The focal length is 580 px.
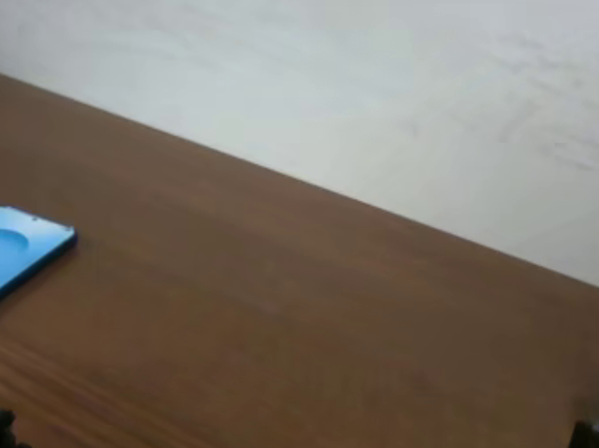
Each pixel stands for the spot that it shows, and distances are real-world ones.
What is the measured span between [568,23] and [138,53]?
17.96 inches

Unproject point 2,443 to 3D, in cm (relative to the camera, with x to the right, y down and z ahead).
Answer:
(-4.7, 3.5, 8.9)

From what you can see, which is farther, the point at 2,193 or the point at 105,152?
the point at 105,152

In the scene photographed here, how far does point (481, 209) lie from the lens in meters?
0.61

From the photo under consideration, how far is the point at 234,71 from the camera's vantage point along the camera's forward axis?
0.64 metres

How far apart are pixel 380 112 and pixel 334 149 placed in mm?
66

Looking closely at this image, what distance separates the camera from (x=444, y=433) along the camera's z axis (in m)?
0.35

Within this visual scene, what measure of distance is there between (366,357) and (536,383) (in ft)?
0.43

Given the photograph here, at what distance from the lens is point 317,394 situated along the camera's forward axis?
1.184ft

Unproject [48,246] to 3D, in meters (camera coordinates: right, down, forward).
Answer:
(-0.183, 0.016, 0.417)

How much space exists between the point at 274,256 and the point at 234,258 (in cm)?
3.8

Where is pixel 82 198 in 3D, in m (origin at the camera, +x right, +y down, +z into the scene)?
(-0.194, -0.023, 0.510)

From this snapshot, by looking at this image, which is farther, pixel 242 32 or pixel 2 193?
pixel 242 32

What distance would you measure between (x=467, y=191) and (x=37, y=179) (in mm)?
425

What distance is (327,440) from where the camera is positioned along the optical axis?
0.33m

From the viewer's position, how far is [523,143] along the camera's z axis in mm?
570

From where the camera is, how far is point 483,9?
537 mm

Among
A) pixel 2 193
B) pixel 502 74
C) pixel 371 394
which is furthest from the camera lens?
pixel 502 74

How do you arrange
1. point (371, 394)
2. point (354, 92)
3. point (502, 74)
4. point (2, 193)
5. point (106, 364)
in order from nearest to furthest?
point (106, 364) → point (371, 394) → point (2, 193) → point (502, 74) → point (354, 92)

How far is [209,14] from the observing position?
24.60 inches

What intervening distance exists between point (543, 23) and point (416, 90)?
0.424ft

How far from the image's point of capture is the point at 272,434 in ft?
1.06

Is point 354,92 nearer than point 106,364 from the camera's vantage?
No
